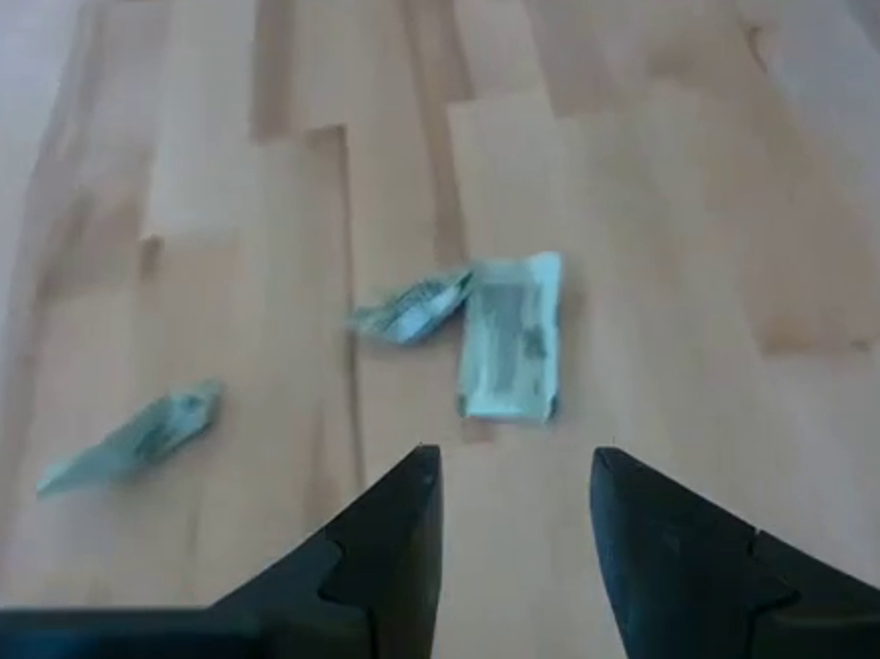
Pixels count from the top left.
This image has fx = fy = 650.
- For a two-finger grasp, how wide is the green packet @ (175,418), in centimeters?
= 1.7
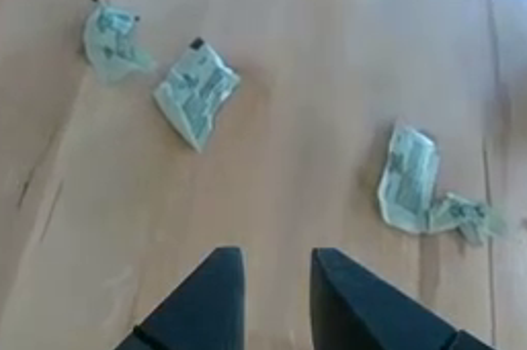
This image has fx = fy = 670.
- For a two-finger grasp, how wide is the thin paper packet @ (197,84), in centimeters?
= 2.8
